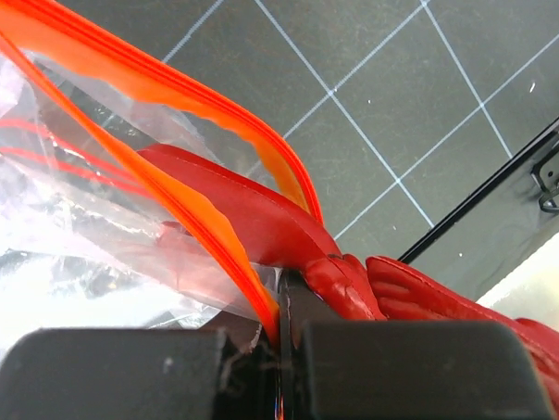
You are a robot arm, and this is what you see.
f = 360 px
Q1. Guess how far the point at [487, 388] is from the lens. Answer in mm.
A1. 34 millimeters.

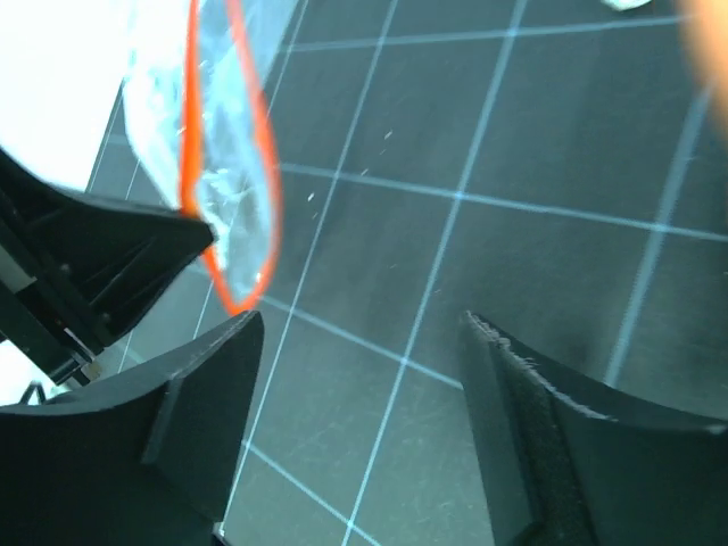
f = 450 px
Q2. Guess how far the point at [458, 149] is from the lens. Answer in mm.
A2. 284 millimeters.

